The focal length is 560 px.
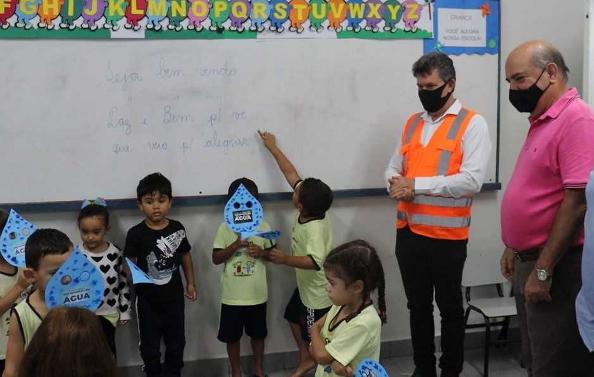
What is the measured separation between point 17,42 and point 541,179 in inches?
97.5

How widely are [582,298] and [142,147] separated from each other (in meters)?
2.16

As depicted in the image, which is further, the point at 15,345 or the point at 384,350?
the point at 384,350

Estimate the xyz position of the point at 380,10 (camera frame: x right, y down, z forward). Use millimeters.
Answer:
(464, -984, 3123)

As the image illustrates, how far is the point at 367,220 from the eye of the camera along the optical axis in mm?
3289

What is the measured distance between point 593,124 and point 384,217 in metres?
1.58

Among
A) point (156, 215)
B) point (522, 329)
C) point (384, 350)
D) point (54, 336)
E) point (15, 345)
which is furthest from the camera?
point (384, 350)

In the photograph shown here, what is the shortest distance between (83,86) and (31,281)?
1.19 meters

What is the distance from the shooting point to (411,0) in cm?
315

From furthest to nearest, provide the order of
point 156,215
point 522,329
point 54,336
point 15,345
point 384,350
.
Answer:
point 384,350
point 156,215
point 522,329
point 15,345
point 54,336

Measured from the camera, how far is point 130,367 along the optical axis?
120 inches

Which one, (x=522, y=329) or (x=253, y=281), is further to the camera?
(x=253, y=281)

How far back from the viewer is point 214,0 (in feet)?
9.54

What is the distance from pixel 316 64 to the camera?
10.2 ft

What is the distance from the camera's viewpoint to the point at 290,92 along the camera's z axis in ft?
10.1

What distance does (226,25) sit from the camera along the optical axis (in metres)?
2.96

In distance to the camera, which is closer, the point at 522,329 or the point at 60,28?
the point at 522,329

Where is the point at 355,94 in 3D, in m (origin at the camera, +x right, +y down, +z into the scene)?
(0.33, -0.53, 3.17)

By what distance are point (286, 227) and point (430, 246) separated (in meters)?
0.86

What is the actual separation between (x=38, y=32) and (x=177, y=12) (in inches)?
27.0

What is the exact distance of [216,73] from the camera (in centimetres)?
299

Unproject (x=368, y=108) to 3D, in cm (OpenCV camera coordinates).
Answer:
(41, -45, 319)

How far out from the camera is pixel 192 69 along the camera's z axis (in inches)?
117
